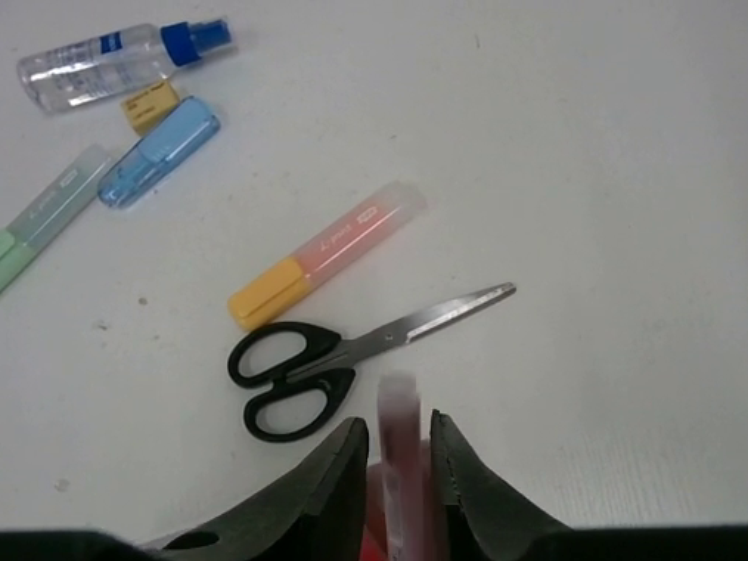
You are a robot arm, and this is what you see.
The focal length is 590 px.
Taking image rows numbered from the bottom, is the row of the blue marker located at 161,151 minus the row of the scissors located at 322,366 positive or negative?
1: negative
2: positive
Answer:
2: positive
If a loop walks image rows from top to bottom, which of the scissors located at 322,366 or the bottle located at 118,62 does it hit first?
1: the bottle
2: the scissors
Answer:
1: the bottle
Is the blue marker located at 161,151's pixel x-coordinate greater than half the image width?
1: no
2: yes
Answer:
1: no
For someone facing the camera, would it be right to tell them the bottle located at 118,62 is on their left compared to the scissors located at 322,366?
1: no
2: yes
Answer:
1: no
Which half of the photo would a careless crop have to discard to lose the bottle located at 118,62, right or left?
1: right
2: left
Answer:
2: left
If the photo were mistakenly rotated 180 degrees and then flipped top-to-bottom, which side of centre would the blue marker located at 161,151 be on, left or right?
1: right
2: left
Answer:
1: right
